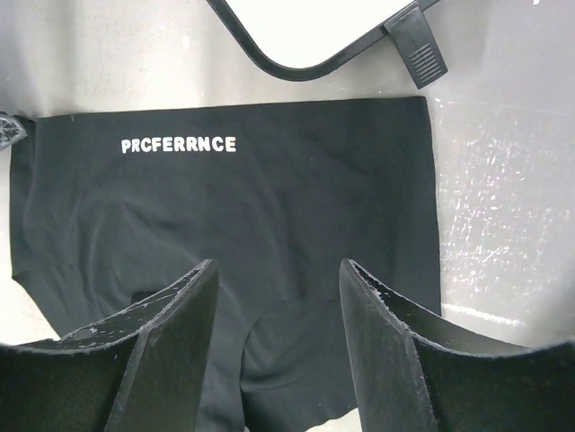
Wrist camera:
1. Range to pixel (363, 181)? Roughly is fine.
18 cm
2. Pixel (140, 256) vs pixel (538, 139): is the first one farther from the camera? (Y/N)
Y
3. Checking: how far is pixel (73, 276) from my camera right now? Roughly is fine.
27 cm
